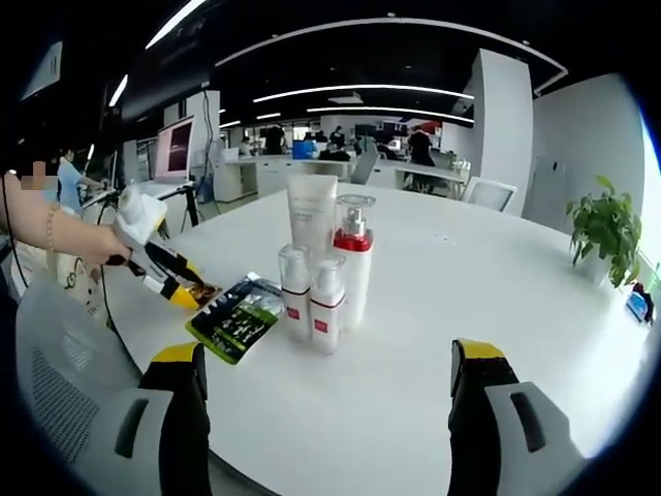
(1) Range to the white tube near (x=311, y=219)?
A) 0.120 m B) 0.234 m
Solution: B
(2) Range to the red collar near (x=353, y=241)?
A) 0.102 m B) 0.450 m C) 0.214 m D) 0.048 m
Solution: C
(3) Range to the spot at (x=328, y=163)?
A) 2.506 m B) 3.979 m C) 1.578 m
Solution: A
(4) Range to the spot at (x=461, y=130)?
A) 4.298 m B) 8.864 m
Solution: A
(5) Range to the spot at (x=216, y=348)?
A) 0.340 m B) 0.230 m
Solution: B
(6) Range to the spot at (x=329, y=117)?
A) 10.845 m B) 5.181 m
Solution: B
